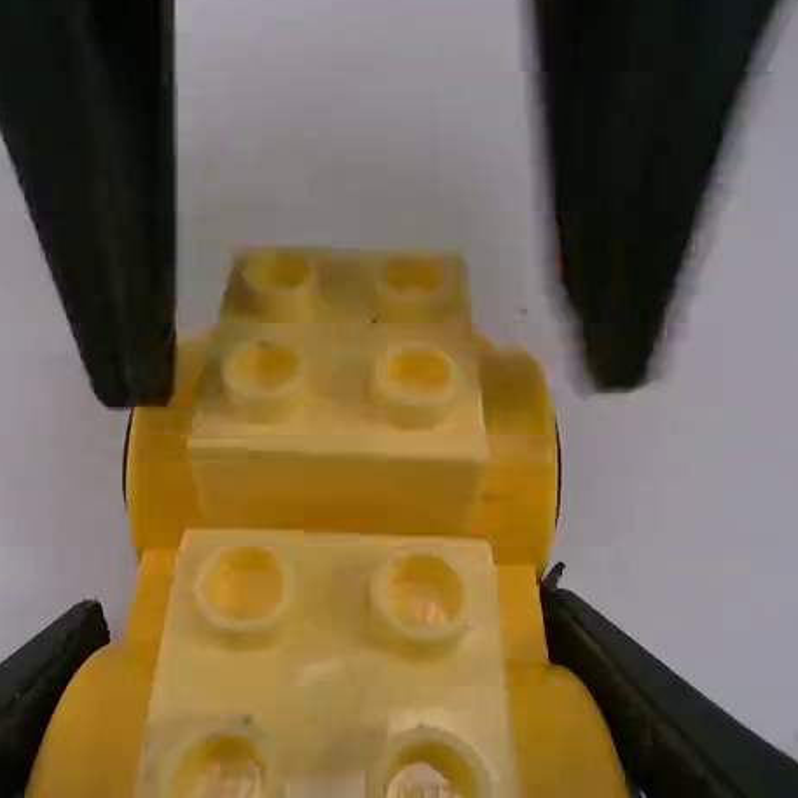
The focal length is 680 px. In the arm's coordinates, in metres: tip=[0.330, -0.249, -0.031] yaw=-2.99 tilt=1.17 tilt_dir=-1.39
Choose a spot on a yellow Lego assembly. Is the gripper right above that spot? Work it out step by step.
Yellow Lego assembly: pixel (339, 486)
Where the gripper would land: (322, 633)
Error right in the picture ≈ 0.005 m
Error up in the picture ≈ 0.005 m
Picture right, in the arm's axes = (cos(yaw), sin(yaw)) = (cos(-2.99), sin(-2.99)) = (-0.989, -0.151)
Picture up, in the arm's axes = (-sin(yaw), cos(yaw)) = (0.151, -0.989)
Move = error right × picture right + error up × picture up = 0.005 × (-0.989, -0.151) + 0.005 × (0.151, -0.989) = (-0.004, -0.006) m
Target = tip + move = (0.330, -0.249) + (-0.004, -0.006) = (0.326, -0.255) m
Distance to move = √((-0.004)² + (-0.006)²) = 0.007 m
Lined up (within 0.02 m)? 0.007 < 0.02, so yes
